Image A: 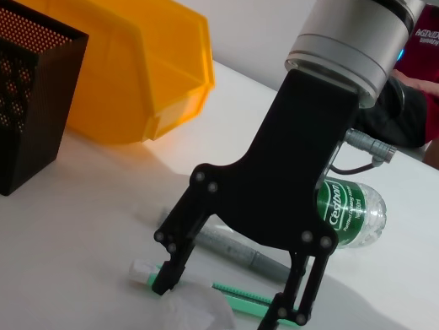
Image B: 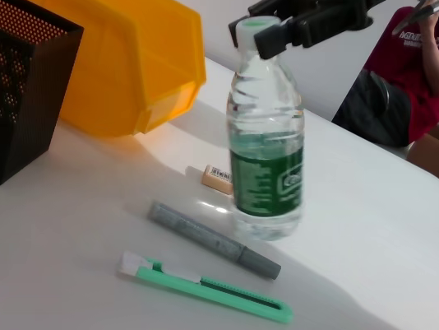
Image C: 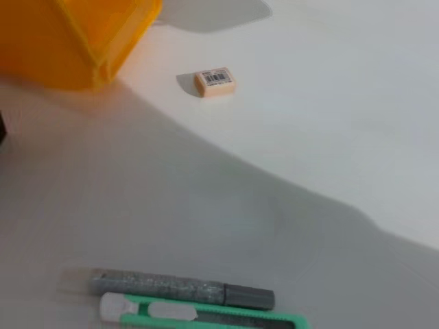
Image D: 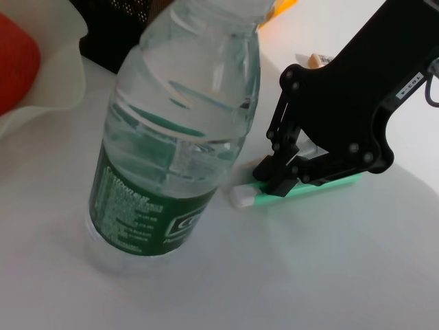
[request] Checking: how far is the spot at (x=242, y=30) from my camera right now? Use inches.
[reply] I'd say 5.2 inches.
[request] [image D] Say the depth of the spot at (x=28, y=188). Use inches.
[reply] 9.7 inches.
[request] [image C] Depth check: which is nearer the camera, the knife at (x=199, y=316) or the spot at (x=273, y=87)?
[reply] Looks like the knife at (x=199, y=316).
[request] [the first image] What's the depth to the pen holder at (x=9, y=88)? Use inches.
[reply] The depth is 12.8 inches.
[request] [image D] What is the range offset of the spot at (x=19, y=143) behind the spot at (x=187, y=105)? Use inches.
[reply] Looks like 4.7 inches.
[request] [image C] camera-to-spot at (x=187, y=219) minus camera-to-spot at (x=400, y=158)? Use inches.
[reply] Just about -3.1 inches.
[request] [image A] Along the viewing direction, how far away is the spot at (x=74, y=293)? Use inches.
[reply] That's 12.2 inches.
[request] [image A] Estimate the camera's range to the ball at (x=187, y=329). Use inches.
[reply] About 11.3 inches.
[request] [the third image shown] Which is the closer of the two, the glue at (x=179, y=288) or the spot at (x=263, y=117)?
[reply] I'd say the glue at (x=179, y=288).
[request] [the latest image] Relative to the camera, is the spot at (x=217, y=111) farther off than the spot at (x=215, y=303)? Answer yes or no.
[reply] no
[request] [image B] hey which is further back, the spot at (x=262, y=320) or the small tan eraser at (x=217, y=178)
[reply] The small tan eraser at (x=217, y=178), I'd say.
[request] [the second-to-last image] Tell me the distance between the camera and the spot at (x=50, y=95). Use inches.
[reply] 13.0 inches.
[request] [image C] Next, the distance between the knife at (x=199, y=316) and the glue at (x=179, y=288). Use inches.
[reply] Around 0.8 inches, point to point.
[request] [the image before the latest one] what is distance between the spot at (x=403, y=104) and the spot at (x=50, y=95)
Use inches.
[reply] 12.8 inches or so.
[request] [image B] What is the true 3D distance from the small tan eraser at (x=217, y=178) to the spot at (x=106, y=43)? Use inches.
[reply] Roughly 6.1 inches.
